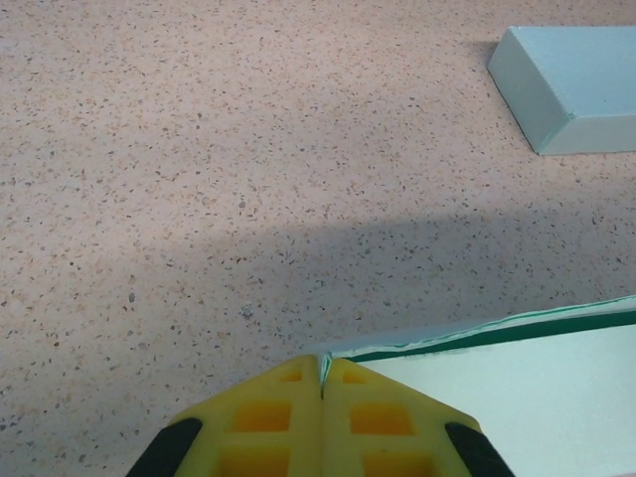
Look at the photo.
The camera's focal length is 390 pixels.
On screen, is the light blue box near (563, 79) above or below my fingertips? above
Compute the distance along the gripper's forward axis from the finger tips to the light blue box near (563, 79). 24.7 centimetres
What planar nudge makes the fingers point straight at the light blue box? 18.0 centimetres right, then 4.8 centimetres up
